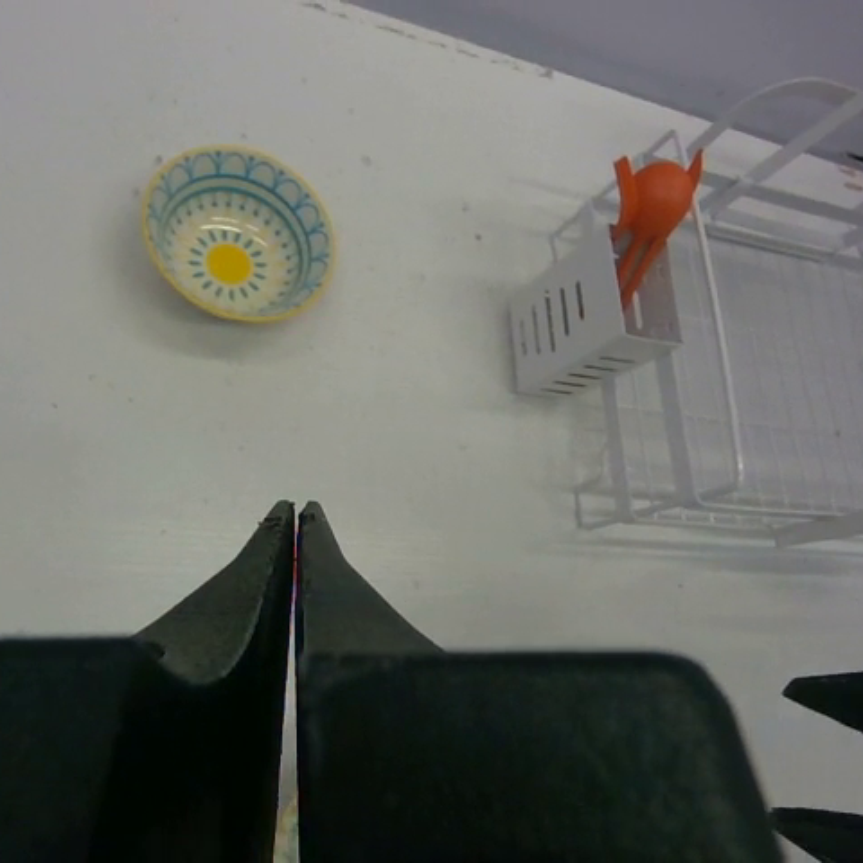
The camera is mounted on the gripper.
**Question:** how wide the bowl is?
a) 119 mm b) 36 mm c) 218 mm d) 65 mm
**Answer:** a) 119 mm

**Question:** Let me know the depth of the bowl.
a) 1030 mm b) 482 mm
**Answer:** b) 482 mm

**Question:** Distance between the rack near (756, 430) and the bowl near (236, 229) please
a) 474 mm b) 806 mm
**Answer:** a) 474 mm

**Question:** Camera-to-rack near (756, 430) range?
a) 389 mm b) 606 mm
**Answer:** b) 606 mm

